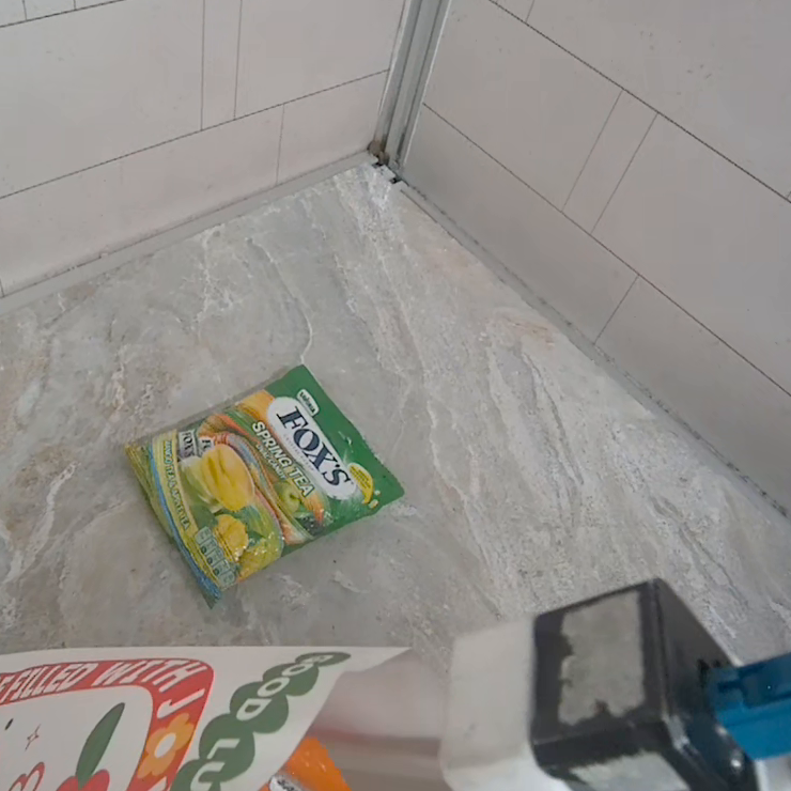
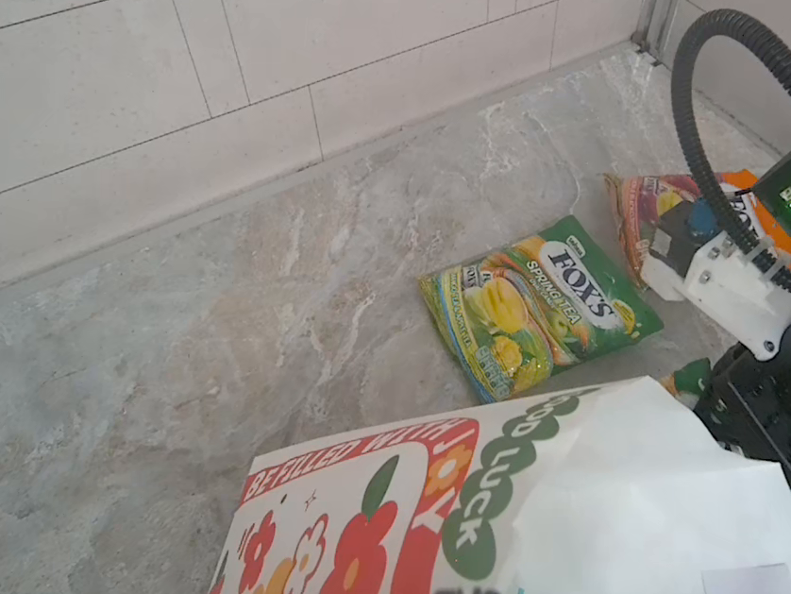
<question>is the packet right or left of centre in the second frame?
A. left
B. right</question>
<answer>B</answer>
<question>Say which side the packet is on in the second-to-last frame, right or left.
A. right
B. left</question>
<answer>B</answer>
